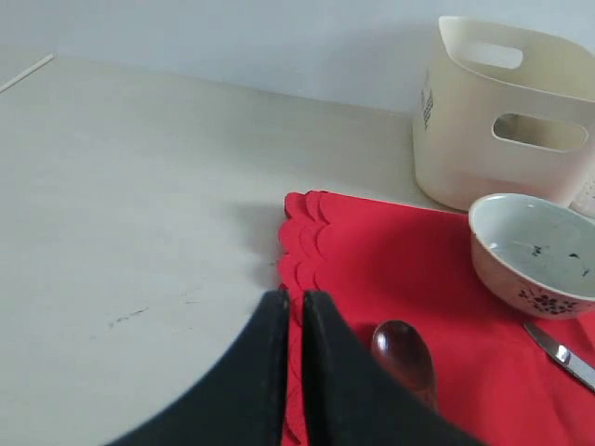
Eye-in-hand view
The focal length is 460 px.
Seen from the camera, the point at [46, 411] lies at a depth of 0.260 m.
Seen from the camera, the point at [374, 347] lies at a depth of 0.306 m.
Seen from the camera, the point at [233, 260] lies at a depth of 0.376 m.
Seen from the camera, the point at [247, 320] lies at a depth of 0.330 m.
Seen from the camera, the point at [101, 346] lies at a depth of 0.297 m.
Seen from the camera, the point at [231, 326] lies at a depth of 0.323 m.
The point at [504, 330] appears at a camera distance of 0.349 m.
